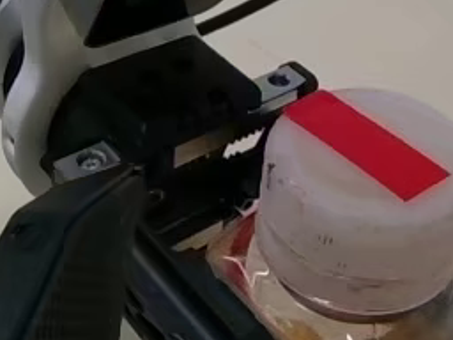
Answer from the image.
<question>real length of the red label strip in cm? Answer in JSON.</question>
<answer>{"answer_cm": 3.1}</answer>
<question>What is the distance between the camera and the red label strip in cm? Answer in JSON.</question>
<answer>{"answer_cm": 13.3}</answer>
